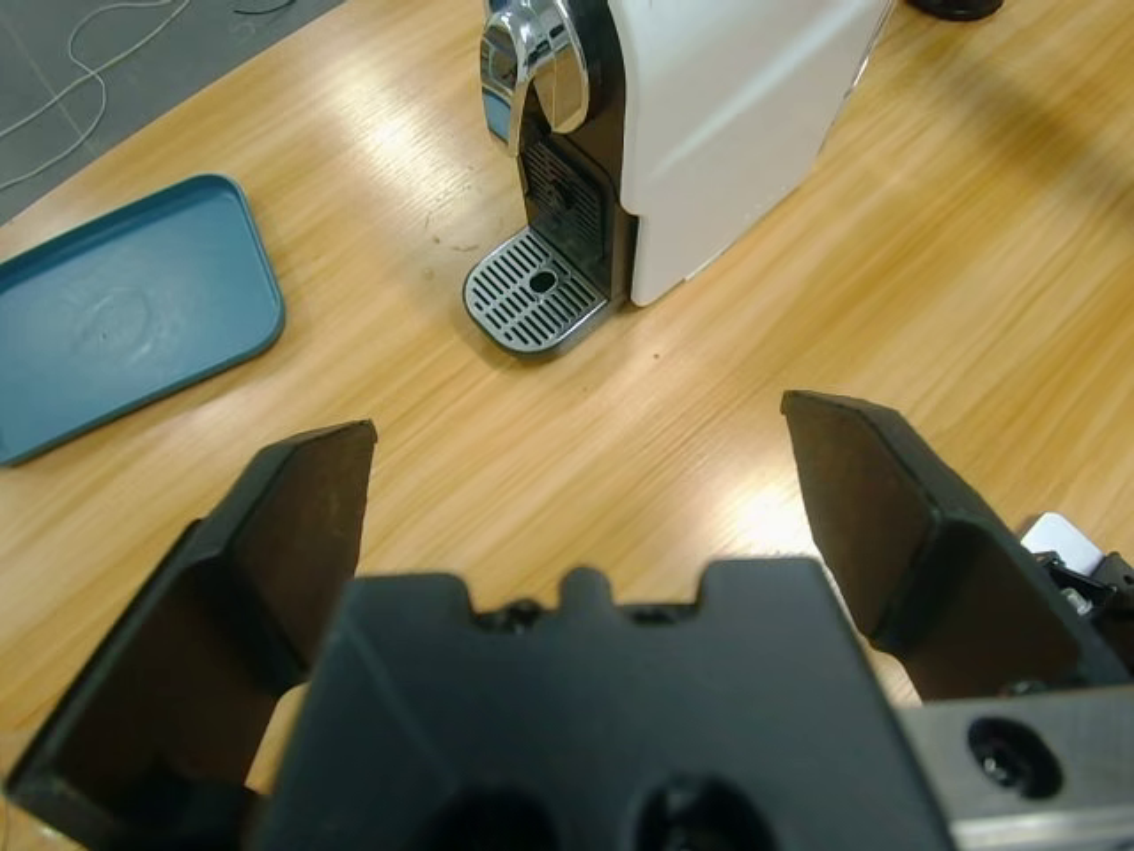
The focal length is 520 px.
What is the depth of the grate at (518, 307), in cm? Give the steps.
True span ≈ 7.5 cm
Opposite edges: (490, 336), (566, 259)
Span in the image = √((566 − 490)² + (336 − 259)²) = 108 px
Depth = focal length × true span / span in the image = 520 × 7.5 / 108 = 36.1 cm
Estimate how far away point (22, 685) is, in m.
0.314
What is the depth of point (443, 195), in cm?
40.8
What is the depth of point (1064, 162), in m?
0.404
